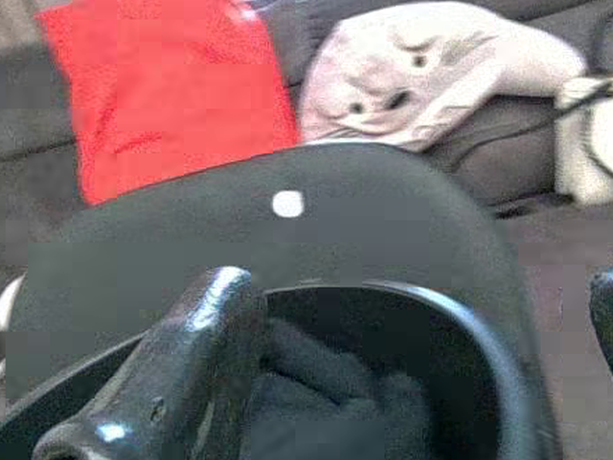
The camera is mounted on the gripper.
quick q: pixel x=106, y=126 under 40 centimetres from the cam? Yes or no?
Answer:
no
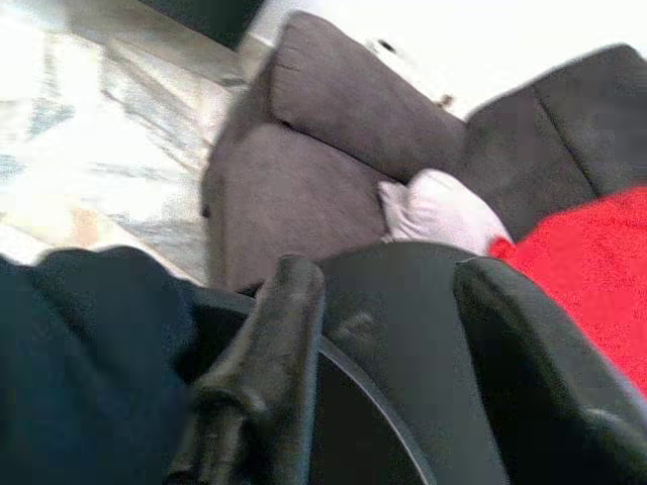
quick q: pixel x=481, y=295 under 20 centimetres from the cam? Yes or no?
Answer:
yes
